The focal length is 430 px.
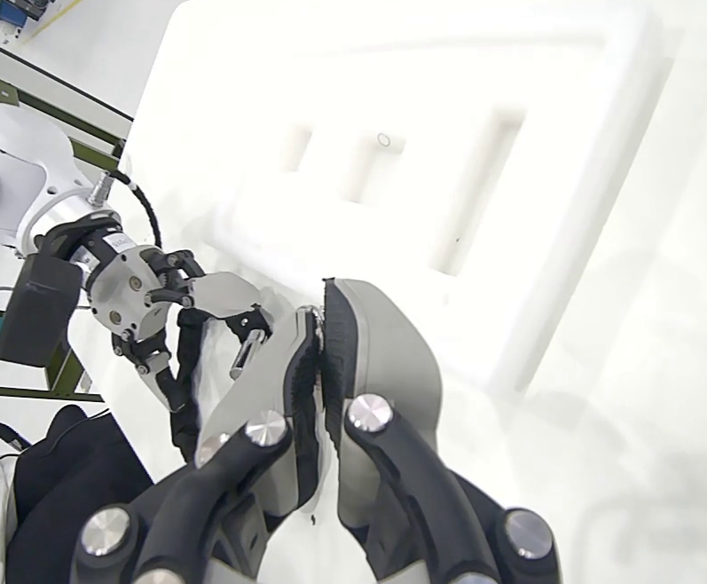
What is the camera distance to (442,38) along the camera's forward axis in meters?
0.28

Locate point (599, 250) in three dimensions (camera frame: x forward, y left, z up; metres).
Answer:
(0.232, -0.129, 0.021)

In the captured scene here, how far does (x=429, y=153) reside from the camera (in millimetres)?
276

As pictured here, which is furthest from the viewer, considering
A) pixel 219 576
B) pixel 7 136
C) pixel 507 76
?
pixel 7 136

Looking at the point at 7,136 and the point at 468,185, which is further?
the point at 7,136

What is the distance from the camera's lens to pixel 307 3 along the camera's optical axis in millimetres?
449

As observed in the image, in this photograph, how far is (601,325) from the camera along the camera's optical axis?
0.735 feet

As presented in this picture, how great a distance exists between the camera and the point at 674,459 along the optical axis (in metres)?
0.19

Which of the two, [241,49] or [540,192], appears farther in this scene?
[241,49]

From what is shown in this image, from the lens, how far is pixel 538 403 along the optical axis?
0.773 feet

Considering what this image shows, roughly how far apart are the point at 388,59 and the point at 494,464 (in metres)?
0.28

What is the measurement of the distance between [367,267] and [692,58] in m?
0.21

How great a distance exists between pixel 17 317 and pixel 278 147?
0.24m

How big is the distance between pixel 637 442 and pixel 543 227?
0.12 m

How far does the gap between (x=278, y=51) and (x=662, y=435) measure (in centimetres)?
48.3

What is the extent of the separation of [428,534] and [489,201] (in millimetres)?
218

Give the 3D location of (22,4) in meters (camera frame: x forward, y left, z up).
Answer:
(4.634, 3.887, 3.369)

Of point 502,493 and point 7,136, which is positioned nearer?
point 502,493

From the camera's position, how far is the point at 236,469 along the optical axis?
0.239ft

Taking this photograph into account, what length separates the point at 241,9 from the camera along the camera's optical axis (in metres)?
0.53

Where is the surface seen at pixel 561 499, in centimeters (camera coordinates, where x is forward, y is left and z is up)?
(21.8, -10.7, -11.0)

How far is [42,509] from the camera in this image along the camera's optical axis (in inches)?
27.13

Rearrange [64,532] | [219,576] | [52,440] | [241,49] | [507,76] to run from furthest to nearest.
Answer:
[52,440] → [64,532] → [241,49] → [507,76] → [219,576]
